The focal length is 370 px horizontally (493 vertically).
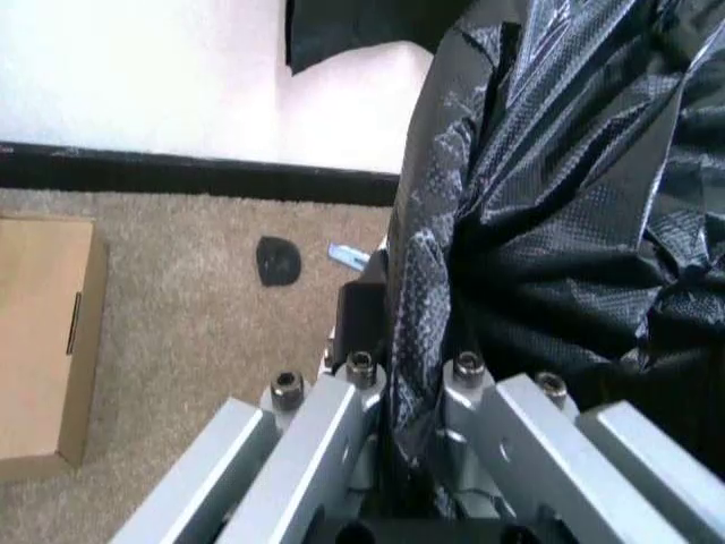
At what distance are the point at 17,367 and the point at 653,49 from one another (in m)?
0.460

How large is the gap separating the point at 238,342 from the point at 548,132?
0.398 m

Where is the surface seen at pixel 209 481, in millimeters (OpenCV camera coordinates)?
(-28, 29, 67)

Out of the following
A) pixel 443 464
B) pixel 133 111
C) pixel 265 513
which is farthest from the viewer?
pixel 133 111

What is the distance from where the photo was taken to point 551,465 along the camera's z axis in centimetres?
6.5

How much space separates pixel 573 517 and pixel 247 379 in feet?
1.342

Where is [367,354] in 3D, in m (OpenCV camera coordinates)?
(0.002, 0.016, 0.097)

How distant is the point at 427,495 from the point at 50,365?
379mm

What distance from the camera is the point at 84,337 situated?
360 mm

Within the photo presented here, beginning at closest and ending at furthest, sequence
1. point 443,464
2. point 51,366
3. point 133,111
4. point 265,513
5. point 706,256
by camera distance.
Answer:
1. point 265,513
2. point 443,464
3. point 706,256
4. point 51,366
5. point 133,111

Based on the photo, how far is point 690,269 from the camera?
0.120 m

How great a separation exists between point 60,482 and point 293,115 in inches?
14.86

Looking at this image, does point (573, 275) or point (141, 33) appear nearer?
point (573, 275)

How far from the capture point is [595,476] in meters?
0.061

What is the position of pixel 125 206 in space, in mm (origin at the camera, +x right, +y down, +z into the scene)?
(-306, -65, 472)

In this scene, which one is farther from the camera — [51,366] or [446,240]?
[51,366]

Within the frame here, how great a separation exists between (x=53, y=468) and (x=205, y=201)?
0.284 m

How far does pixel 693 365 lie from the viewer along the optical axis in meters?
0.124

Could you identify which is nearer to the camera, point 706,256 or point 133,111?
point 706,256

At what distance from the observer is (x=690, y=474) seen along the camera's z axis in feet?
0.210

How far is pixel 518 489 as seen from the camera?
0.246 ft

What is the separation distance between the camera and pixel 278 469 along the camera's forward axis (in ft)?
0.218

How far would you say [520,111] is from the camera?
117 millimetres
